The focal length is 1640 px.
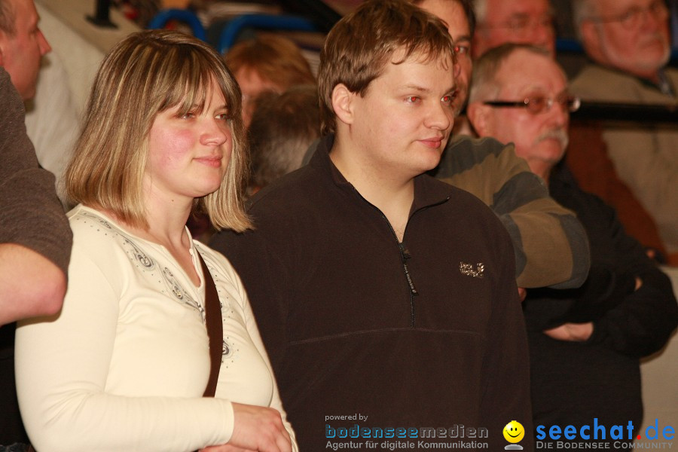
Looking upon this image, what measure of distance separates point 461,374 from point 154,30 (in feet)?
4.16

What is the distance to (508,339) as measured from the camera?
195 inches

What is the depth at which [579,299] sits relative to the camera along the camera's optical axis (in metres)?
6.19

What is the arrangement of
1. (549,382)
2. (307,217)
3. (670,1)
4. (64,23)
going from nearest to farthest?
(307,217)
(549,382)
(64,23)
(670,1)

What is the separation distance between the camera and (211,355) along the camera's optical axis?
12.4 feet

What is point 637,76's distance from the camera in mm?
11602

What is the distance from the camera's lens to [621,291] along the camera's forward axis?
20.7 ft

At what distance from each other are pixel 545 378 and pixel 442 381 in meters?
1.87

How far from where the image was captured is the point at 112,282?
3.54 m

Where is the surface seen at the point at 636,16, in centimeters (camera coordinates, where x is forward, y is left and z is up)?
(1227, -222, 156)

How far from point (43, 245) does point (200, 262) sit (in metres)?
1.05

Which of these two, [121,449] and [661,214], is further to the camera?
[661,214]

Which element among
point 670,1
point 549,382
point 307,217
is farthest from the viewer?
point 670,1

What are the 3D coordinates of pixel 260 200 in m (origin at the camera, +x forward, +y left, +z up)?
(4.79, 0.23, 0.08)

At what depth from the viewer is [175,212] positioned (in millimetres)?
4187

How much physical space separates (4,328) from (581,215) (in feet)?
9.63

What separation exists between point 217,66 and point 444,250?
1.04 m

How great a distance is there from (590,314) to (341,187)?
1.76 m

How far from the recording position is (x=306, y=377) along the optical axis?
4.43 metres

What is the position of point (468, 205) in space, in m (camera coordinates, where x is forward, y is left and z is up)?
(5.14, -0.40, 0.06)

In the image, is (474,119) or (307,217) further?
(474,119)

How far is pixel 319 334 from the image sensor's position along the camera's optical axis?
444cm

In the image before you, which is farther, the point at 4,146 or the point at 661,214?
the point at 661,214
